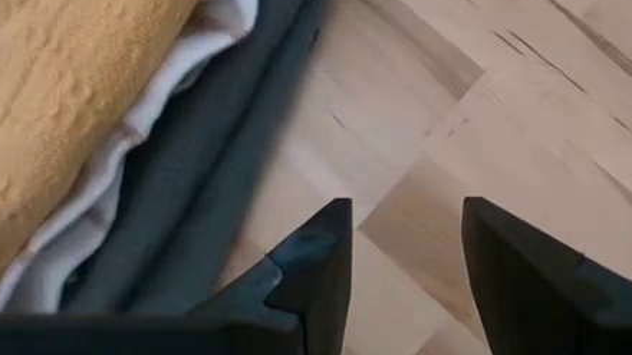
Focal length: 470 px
**Can you see if the grey cloth at pixel (239, 131) is left of the fingertips?**
Yes.

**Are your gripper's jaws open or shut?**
Open

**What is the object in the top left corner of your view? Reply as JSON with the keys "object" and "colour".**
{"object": "cloth", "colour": "yellow"}

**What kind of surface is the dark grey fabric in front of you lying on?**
A wooden surface

**How far must you still advance to be level with the grey cloth at pixel (239, 131), in centimetres? Use a full sentence.**
Along the gripper's pointing direction, the grey cloth at pixel (239, 131) lies ahead of the fingertips by 9.6 cm.

